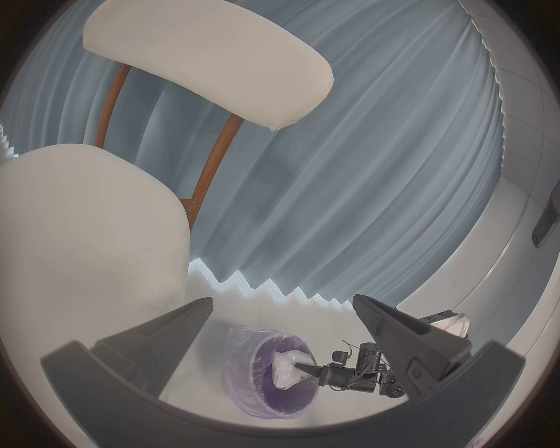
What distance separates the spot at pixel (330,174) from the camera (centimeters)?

50 centimeters

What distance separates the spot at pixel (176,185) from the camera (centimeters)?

44 centimeters

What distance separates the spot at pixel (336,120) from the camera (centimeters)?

34 centimeters

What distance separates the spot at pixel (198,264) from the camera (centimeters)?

64 centimeters

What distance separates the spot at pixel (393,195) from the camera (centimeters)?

54 centimeters

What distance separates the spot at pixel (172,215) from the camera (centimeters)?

20 centimeters

